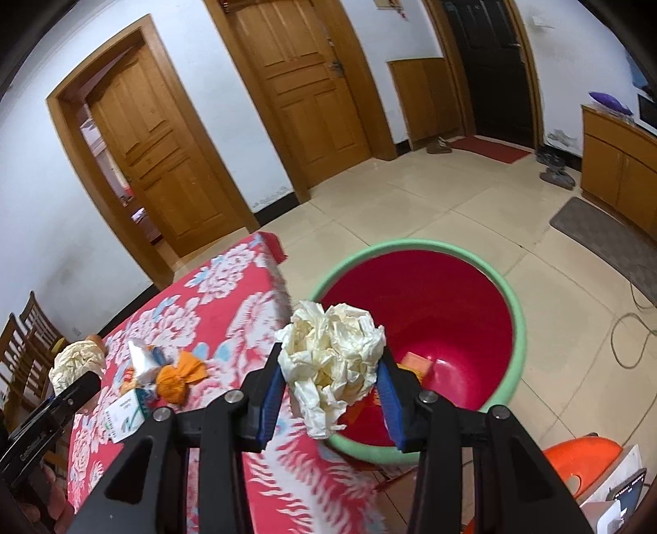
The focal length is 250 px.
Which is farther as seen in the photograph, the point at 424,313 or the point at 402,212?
the point at 402,212

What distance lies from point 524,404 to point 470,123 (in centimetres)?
260.1

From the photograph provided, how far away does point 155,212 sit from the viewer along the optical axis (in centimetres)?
175.4

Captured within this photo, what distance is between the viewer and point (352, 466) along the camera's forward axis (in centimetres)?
16.6

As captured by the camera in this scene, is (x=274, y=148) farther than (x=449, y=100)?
No

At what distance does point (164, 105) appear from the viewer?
119.0cm

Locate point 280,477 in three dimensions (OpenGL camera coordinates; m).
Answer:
(-0.037, -0.143, -0.146)

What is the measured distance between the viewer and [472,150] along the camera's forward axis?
5.561ft

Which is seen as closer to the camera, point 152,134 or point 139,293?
point 152,134

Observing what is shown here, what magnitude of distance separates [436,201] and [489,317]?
4.153 ft

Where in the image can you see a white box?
(123, 415)

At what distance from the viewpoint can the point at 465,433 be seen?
61 mm

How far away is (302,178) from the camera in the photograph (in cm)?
181.1

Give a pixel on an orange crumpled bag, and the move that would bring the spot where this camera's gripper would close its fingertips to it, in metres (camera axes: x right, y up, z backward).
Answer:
[179, 376], offset (-0.171, -0.066, -0.106)

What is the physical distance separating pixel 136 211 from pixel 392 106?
3.225 metres

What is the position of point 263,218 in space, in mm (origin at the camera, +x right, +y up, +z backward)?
(-502, 504, -1818)

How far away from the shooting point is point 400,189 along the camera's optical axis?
5.039ft

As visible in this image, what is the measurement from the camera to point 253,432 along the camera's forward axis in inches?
2.53

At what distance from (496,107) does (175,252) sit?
3338 mm
